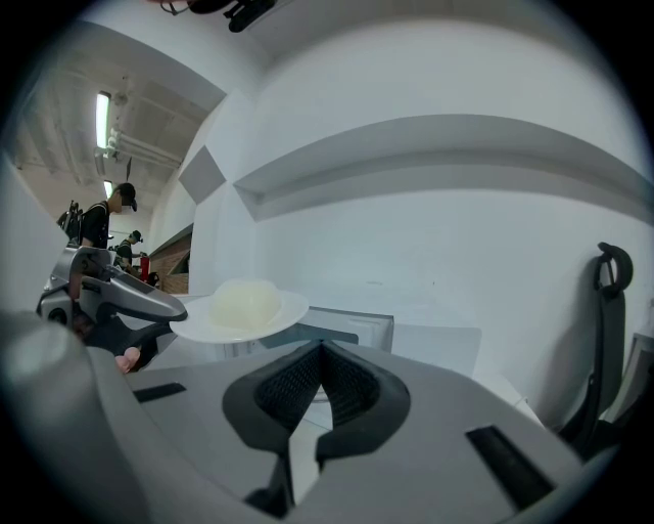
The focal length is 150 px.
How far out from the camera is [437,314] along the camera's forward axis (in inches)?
14.49

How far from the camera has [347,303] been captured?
19.34 inches

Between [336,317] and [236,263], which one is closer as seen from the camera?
[336,317]

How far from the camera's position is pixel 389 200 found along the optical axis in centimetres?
46.1

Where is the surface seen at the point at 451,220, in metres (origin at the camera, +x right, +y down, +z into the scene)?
(0.367, -0.118, 0.373)

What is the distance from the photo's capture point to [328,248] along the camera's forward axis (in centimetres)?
54.4

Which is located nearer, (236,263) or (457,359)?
(457,359)

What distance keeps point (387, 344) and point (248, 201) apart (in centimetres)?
81.3

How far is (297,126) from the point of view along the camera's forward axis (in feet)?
1.493

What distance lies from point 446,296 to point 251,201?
89.2 centimetres

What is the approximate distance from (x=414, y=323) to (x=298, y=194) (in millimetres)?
638

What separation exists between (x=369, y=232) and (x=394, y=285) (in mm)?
181

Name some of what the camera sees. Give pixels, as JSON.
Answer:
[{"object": "plate", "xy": [285, 308]}]

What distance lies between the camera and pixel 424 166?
1.356 feet

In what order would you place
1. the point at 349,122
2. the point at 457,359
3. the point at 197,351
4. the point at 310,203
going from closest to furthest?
the point at 457,359 → the point at 197,351 → the point at 349,122 → the point at 310,203

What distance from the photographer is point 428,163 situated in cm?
40.8

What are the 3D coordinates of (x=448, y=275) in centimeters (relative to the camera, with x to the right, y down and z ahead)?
(34.3, 4.2, 36.7)

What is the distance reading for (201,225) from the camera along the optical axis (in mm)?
687
